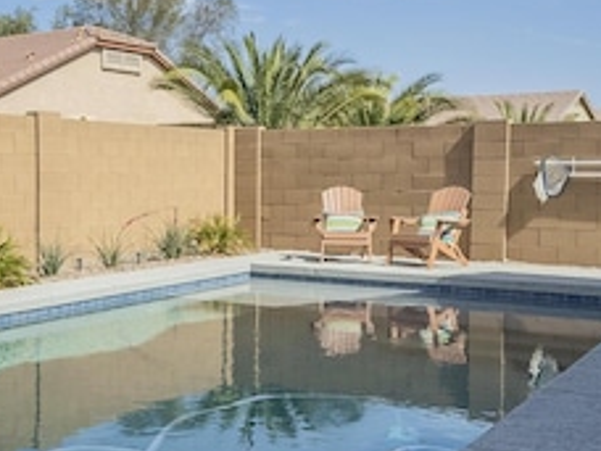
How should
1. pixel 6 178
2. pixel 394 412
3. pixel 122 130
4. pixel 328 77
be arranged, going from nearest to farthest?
pixel 394 412 < pixel 6 178 < pixel 122 130 < pixel 328 77

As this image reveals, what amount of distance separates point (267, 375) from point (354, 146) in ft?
24.2

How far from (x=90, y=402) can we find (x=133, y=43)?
16258 millimetres

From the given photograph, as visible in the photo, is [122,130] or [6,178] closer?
[6,178]

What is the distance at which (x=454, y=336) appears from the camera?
29.8 ft

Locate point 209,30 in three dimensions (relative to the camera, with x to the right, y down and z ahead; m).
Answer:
(-3.41, -7.28, 36.93)

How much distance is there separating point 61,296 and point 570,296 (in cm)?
520

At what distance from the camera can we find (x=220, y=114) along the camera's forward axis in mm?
19207

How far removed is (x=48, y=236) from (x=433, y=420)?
6.55 meters

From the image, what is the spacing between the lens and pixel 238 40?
18.2 m

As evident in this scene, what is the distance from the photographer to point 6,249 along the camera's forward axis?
397 inches

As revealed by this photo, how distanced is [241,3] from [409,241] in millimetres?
26237

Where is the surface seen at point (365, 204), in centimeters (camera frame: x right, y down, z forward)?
(84, -30, 1423)

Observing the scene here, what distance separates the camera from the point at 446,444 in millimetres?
5713

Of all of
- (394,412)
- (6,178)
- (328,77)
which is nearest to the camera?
(394,412)

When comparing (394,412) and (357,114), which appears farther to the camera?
(357,114)

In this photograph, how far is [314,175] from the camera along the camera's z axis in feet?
47.7

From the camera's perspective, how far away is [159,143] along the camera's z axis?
13.5 metres

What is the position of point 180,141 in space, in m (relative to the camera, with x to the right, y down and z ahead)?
(-1.70, -1.20, 13.96)

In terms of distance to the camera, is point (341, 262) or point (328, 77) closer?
point (341, 262)

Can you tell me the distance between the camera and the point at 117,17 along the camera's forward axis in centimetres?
3627

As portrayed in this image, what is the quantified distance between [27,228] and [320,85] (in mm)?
8600

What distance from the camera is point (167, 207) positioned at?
45.0 feet
